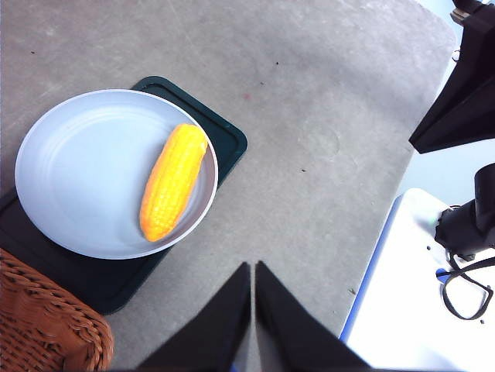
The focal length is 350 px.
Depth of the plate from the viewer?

Approx. 38.4 centimetres

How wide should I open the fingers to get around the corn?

Approx. 4.9 centimetres

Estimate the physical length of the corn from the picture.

Approx. 14.2 centimetres

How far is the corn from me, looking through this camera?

Approx. 37.9 centimetres

